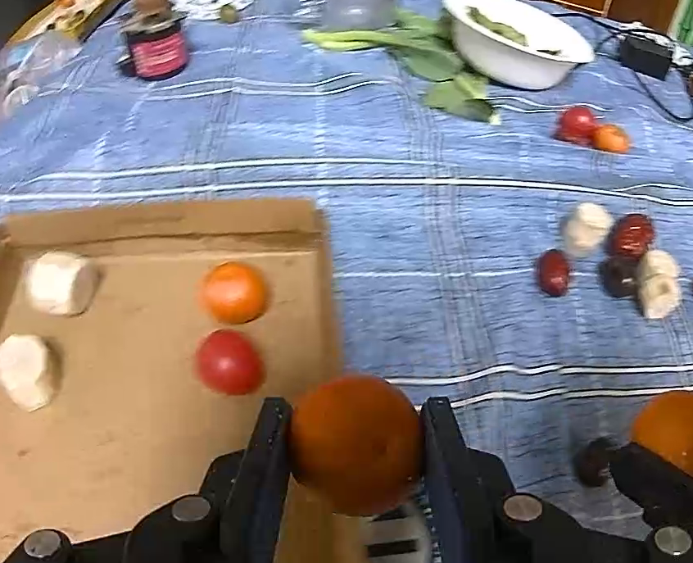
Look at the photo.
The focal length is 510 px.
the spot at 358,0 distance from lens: 43 centimeters
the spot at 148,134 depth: 33 centimeters
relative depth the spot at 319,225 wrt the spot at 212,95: -12 centimeters
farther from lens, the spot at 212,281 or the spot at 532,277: the spot at 532,277
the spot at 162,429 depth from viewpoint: 22 centimeters
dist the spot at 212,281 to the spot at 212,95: 22 centimeters
